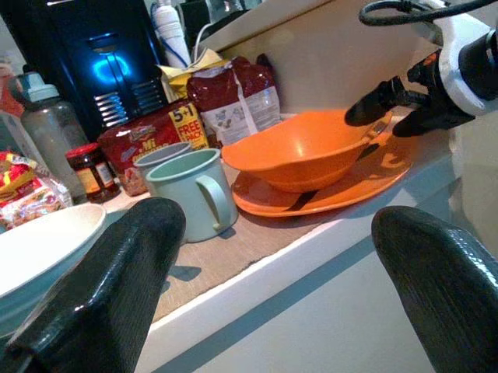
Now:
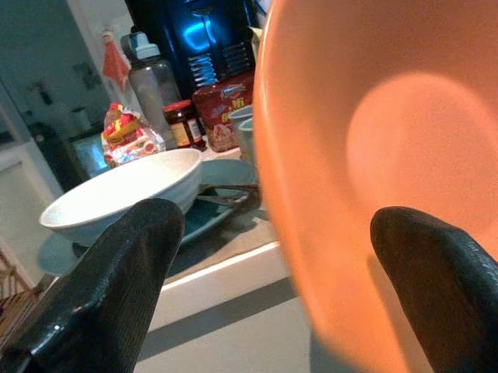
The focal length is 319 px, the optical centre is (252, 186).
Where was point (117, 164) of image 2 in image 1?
[9, 223]
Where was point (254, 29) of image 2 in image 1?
[162, 68]
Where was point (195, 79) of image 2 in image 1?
[104, 119]
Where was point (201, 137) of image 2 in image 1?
[113, 181]
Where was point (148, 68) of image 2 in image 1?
[45, 111]
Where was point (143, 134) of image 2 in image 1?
[42, 184]
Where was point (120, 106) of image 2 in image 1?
[9, 156]
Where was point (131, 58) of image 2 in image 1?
[22, 101]
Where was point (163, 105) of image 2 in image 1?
[66, 149]
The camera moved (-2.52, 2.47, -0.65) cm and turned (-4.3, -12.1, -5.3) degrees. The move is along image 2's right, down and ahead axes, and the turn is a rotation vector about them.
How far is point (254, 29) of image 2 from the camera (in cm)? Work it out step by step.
Same point in image 1: (162, 68)
Lens distortion: small
Corrected for the turn = (162, 68) rotated by (4.3, 12.1, 5.3) degrees = (242, 40)
Parallax in x = 242 − 254 = -12 px
Pixels from centre = 242 − 252 = -10 px
Depth = (focal length × move right − pixels from centre × move ahead) ÷ parallax = (319 × (-2.52) − (-10) × (-0.65)) ÷ (-12) = (-803.88 − 6.5) ÷ (-12) = -810.38 ÷ (-12) = 67.5 cm
